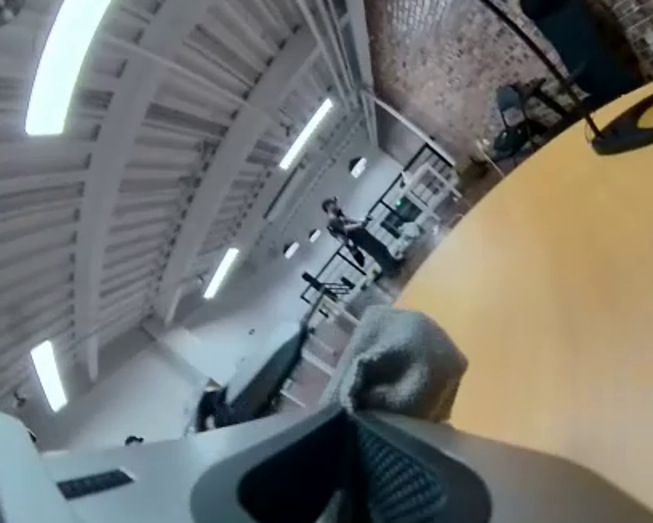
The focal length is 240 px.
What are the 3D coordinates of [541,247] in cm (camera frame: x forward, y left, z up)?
(28.0, -31.6, 2.8)

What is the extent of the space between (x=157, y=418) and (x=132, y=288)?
6.543 feet

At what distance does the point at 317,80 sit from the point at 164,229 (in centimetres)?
317.3

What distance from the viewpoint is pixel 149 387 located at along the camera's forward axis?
3163 millimetres

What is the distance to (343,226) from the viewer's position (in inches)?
141.13

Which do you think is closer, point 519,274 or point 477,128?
point 519,274

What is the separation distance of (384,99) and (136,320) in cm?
596.0

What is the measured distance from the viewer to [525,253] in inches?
12.11

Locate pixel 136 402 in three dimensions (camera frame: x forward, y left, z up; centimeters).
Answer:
(286.1, 296.6, -206.8)

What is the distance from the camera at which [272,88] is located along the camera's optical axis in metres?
2.501

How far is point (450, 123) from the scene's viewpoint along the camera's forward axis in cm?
299.9

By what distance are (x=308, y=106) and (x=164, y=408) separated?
5.479 meters

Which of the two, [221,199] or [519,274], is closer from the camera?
[519,274]

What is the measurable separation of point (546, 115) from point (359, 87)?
3.436m

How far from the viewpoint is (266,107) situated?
8.498 feet

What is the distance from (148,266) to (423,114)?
4.790 meters

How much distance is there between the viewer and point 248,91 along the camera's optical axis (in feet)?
8.355

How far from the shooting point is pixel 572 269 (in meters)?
0.208

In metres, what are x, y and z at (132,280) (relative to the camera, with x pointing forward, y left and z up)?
(2.982, 2.777, -0.221)

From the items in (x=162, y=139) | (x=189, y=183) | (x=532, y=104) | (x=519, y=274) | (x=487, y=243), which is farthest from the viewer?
(x=189, y=183)

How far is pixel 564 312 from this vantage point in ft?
0.618

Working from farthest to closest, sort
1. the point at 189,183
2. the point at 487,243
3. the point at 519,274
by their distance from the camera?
the point at 189,183, the point at 487,243, the point at 519,274
